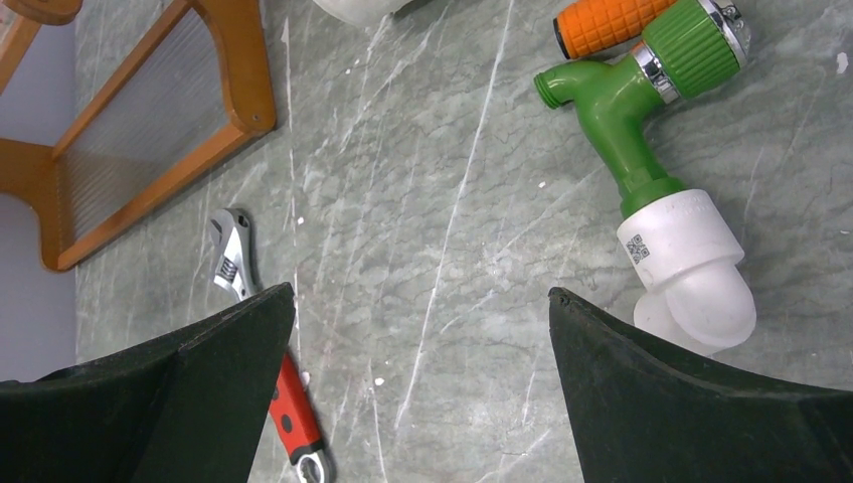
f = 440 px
Operator: By the rule that equal-sized things look smaller with distance, which of two equal-sized objects at these positions would seem largest, the red handle at 292,412 or the green tap fitting at 688,55?
Robot: The green tap fitting
Operator: When a scanner sweeps this picture from top to bottom, does it reach the red handle at 292,412 later than the green tap fitting at 688,55?
Robot: Yes
Operator: Under the rule 'ignore the green tap fitting at 688,55 unless it is the nearer of it and the red handle at 292,412 to the lens', is the green tap fitting at 688,55 ignored?
Robot: No
Operator: Would shoving the red handle at 292,412 leftward bring it closer to the middle of the picture?
Robot: No
Operator: Suppose the red handle at 292,412 stays put and the green tap fitting at 688,55 gets nudged away from it. Seen from the camera, does the green tap fitting at 688,55 slide right or left?
Robot: Right
Operator: Would pulling the green tap fitting at 688,55 to the right bring it closer to the centre of the photo?
Robot: No
